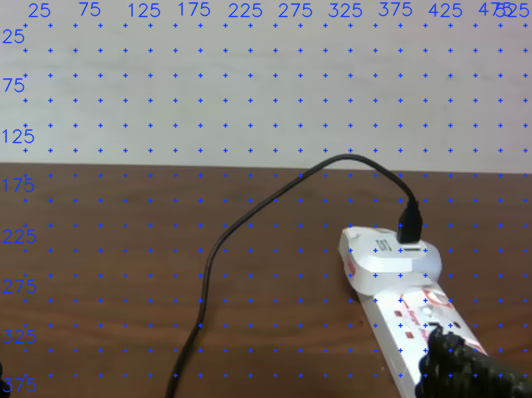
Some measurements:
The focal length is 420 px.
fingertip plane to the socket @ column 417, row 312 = 7 inches
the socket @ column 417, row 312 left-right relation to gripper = right
